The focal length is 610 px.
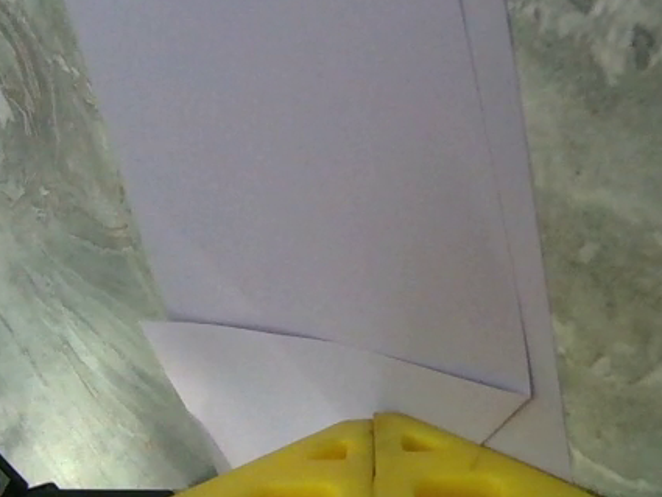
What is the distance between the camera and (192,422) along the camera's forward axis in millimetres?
166

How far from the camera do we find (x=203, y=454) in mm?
168

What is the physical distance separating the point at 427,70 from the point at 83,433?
0.283m

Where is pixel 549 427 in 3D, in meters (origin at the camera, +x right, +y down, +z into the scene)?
(0.025, 0.021, 0.069)

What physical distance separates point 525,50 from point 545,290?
0.98 inches

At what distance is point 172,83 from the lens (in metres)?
0.112

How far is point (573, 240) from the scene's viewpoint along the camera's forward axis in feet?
0.193

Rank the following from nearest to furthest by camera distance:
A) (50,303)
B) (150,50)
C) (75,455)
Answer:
(150,50) → (50,303) → (75,455)

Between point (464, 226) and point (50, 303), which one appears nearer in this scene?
point (464, 226)

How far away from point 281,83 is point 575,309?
0.166 ft

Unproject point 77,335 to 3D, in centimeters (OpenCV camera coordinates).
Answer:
(-9.7, 3.3, 24.0)

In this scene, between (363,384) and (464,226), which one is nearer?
(464,226)

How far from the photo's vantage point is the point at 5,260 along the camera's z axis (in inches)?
12.09

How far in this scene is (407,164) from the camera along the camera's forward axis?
72 millimetres

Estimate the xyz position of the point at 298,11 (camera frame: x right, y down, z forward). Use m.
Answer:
(-0.004, -0.031, 0.078)

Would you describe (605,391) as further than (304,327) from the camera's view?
No

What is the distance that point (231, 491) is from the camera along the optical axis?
72 millimetres

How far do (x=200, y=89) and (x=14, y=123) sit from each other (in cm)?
13.6

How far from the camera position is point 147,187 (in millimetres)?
137

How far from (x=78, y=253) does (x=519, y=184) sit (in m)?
0.172

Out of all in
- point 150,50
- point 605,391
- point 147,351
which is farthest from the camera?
point 147,351

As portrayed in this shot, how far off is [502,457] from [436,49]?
0.050 meters

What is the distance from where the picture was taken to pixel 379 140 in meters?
0.075
